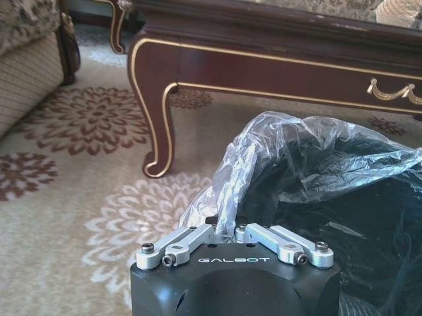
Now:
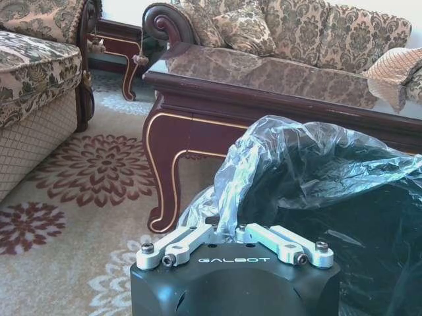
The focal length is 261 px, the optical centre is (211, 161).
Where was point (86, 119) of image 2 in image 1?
[72, 71]
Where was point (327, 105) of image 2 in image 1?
[331, 19]
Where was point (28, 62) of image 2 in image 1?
out of view
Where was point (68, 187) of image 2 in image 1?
[58, 137]
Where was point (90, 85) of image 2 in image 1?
[72, 32]
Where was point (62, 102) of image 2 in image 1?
[42, 48]
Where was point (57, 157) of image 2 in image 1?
[44, 109]
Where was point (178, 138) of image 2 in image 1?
[166, 69]
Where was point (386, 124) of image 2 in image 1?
[398, 40]
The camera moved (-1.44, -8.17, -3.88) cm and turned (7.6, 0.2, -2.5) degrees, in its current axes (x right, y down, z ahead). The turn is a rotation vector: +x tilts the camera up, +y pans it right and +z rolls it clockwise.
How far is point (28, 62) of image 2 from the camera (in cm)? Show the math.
Same point in image 1: out of view, so can't triangulate
Depth ≈ 72.2 cm
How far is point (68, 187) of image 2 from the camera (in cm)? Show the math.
Same point in image 1: (58, 137)
Lens distortion: small
Corrected for the turn = (58, 137) rotated by (-7.6, -0.2, 2.5) degrees = (58, 165)
Shift in y = 165 - 187 = -22 px
Pixels from centre = 165 - 161 = 4 px
Depth = (focal length × move down - pixels from centre × move ahead) / shift = (261 × (-8.17) - 4 × (-3.88)) / (-22) = (-2132.37 - (-15.52)) / (-22) = -2116.85 / (-22) = 96.2 cm
